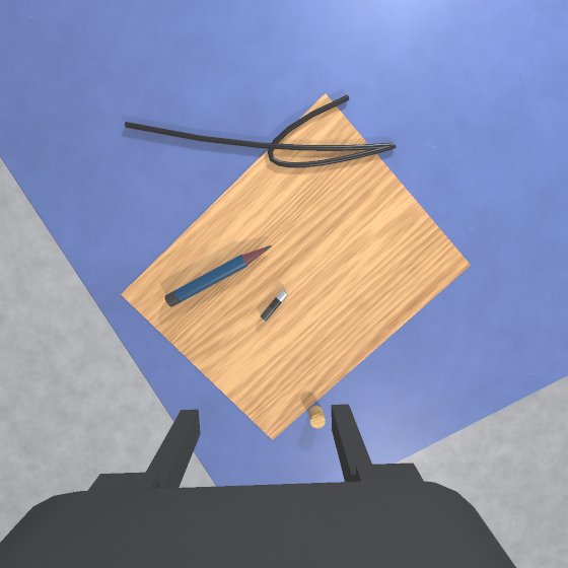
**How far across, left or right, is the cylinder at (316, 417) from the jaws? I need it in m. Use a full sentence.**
Lining my fingers up with the cylinder at (316, 417) takes a sideways move of 0.053 meters to the right.

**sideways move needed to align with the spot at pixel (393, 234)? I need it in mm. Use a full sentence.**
Relative to the jaws, the side-to-side position of the spot at pixel (393, 234) is 147 millimeters to the right.

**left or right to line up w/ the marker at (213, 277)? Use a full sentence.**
From the hand's current position, the marker at (213, 277) is to the left.

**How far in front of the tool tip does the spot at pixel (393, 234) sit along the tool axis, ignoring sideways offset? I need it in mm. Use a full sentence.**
Along the tool axis, the spot at pixel (393, 234) sits beyond the tool tip by 281 millimeters.

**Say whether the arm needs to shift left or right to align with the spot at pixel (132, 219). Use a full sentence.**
Relative to the gripper, the spot at pixel (132, 219) is on the left.

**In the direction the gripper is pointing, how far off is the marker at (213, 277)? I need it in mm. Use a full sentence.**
The forward offset of the marker at (213, 277) from the gripper's fingertips along the tool axis is 261 millimeters.

